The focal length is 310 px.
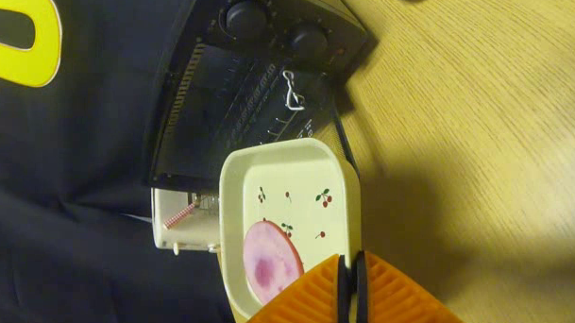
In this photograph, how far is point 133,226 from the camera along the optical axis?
1.03 meters

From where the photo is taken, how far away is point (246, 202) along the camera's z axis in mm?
231

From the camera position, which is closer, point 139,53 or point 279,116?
point 279,116

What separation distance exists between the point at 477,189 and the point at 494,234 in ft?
0.13

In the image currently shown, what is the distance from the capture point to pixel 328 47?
270mm

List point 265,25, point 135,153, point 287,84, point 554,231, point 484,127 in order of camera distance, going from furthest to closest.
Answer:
1. point 135,153
2. point 287,84
3. point 265,25
4. point 484,127
5. point 554,231

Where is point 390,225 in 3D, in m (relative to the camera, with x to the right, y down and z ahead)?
(0.086, 0.064, 0.244)

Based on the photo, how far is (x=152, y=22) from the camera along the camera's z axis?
0.47 metres

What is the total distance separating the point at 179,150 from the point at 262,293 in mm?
237

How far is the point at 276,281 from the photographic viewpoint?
190mm

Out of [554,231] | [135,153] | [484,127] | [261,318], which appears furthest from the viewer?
[135,153]

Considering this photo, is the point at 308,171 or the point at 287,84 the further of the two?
the point at 287,84

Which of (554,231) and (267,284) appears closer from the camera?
(554,231)

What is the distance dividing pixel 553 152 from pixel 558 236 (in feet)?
0.20

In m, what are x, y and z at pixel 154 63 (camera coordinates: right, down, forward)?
(-0.287, -0.217, 0.558)

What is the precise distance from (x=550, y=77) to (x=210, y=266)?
1.37 m

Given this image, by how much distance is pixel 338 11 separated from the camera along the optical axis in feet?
0.82

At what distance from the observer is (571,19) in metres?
0.11

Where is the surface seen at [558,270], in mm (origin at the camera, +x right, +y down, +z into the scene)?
(153, 82, 114)

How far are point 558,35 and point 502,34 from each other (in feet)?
0.15

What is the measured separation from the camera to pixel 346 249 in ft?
0.43

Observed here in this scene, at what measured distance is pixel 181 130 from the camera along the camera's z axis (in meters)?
0.34

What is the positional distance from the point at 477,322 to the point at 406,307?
13.1 centimetres
